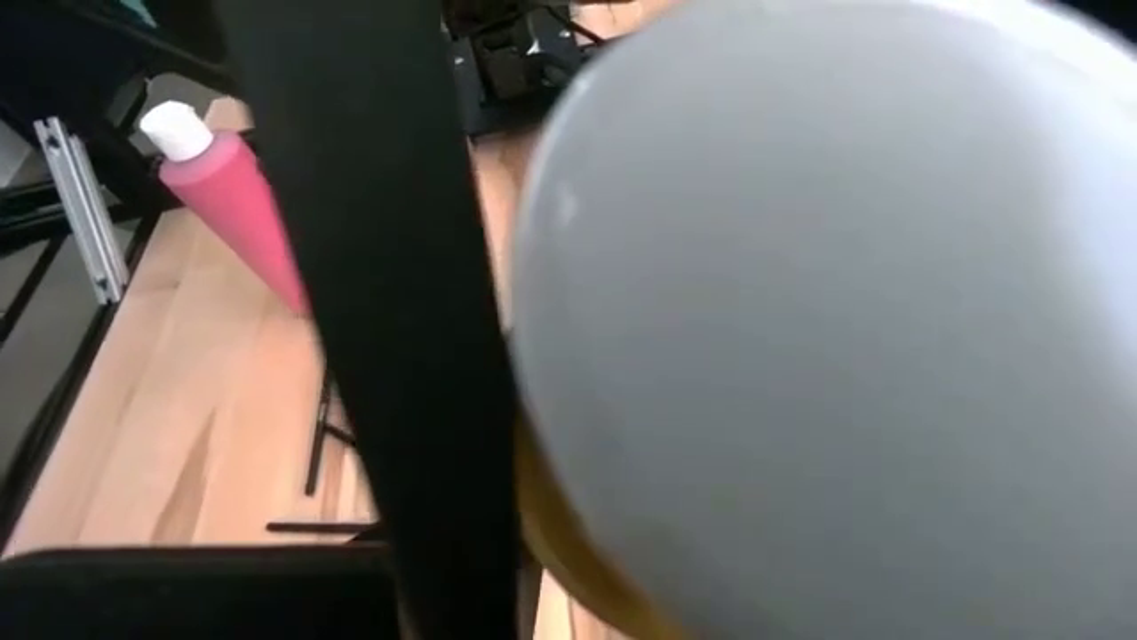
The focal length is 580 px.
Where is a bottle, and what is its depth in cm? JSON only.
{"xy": [210, 175], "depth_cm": 32.6}
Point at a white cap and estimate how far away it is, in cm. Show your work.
Pixel: (171, 125)
Endpoints: (159, 148), (194, 113)
Apparent size = sqrt((194 - 159)^2 + (148 - 113)^2) = 49 px
Actual size: about 2.8 cm
Distance from the camera = focal length * actual size / apparent size = 580 * 2.8 / 49 = 33.1 cm
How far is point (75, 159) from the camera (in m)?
0.481
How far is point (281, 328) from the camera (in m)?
0.434
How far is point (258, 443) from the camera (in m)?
0.376
